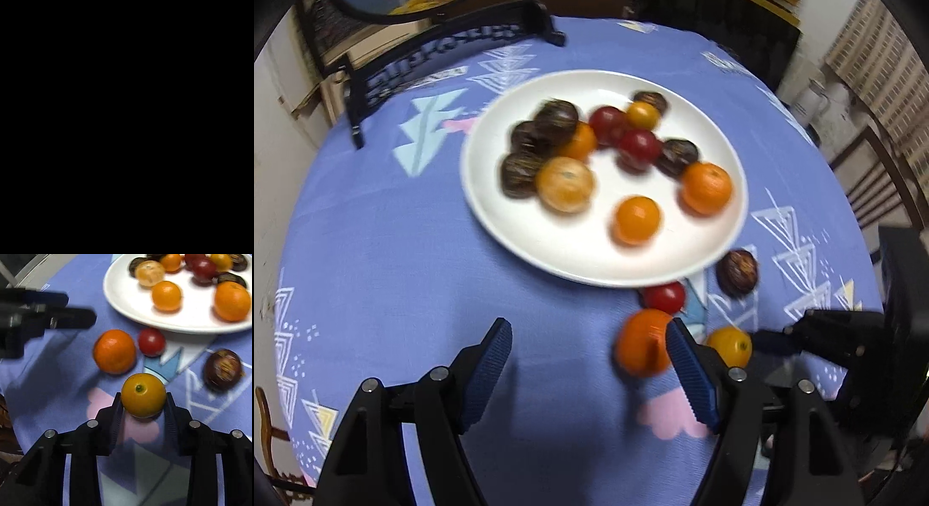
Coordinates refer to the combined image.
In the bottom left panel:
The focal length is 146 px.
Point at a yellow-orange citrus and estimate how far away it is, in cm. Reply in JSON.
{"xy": [143, 394], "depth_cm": 9.8}
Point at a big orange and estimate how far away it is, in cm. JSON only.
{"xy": [114, 351], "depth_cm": 12.6}
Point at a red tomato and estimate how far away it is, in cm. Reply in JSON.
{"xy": [152, 341], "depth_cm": 13.8}
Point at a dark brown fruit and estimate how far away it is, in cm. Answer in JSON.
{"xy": [224, 370], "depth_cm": 11.2}
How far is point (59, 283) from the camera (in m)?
0.310
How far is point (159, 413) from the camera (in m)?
0.130
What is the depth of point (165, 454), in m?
0.111
